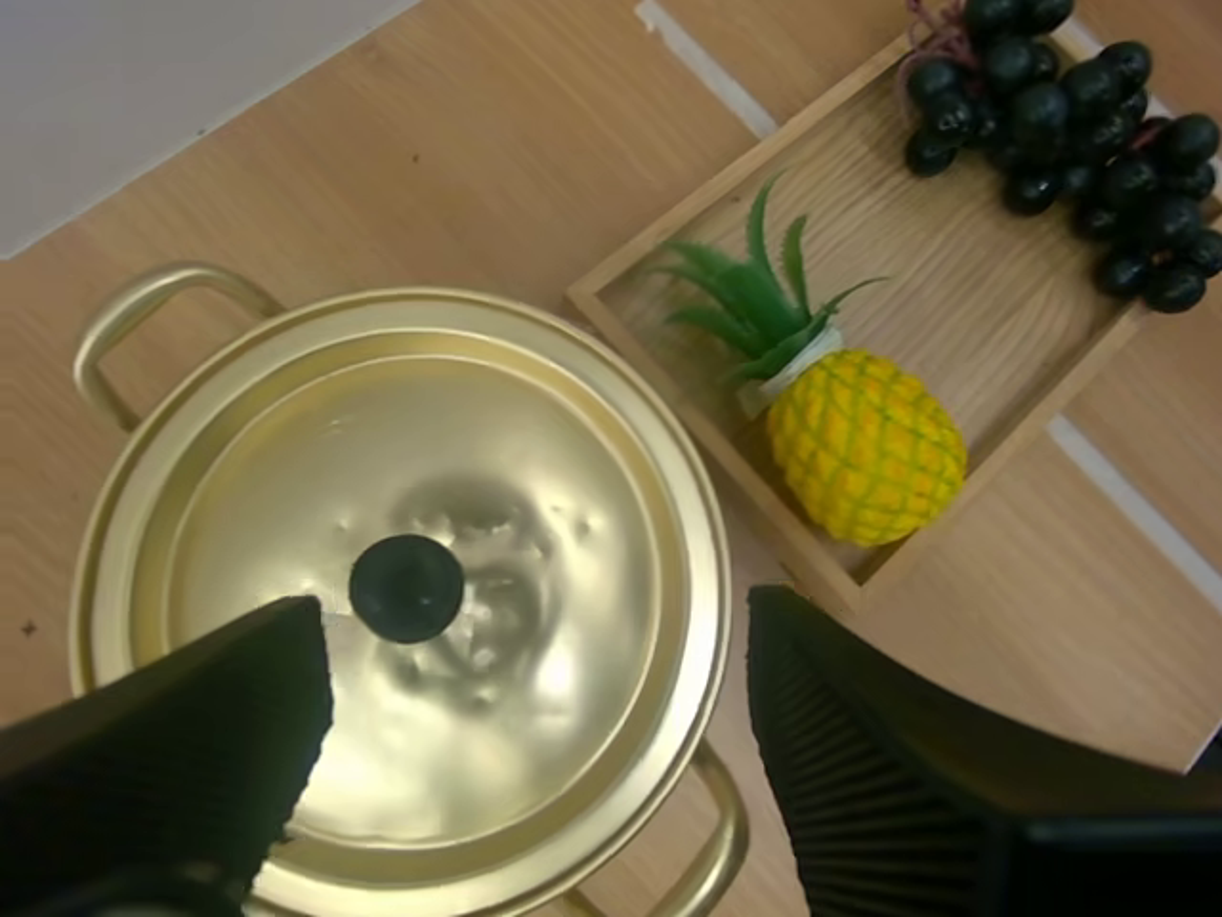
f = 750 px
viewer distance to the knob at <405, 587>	172 millimeters
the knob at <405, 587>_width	29 millimeters
